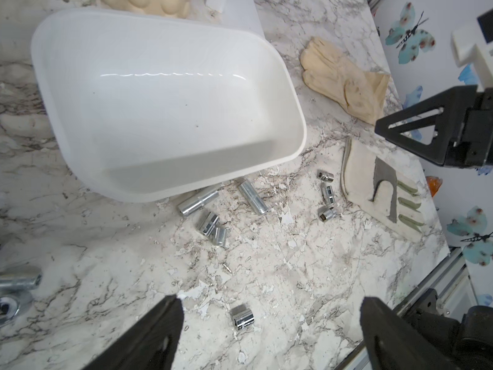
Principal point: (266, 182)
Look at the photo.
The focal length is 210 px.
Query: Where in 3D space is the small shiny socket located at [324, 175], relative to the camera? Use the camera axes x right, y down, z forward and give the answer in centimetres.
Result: [9.5, -2.2, 36.6]
